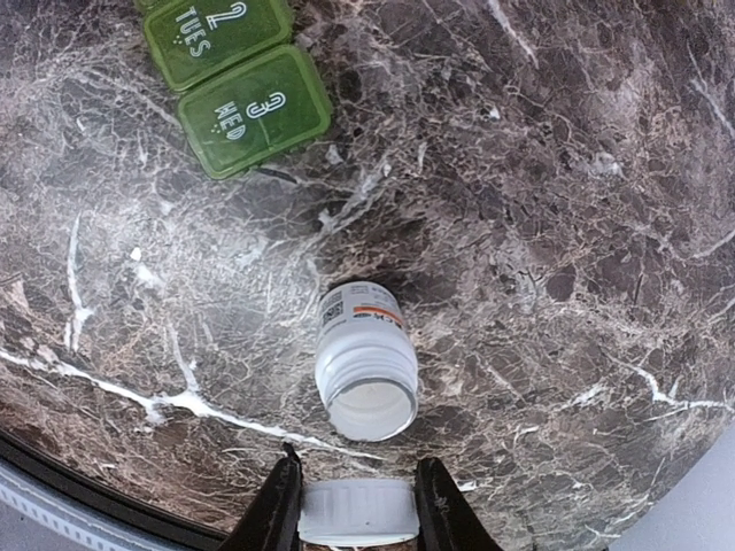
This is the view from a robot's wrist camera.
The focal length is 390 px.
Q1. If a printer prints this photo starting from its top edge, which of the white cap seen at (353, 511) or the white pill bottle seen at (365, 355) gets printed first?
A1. the white pill bottle

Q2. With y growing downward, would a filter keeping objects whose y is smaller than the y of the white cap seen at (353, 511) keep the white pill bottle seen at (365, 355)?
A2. yes

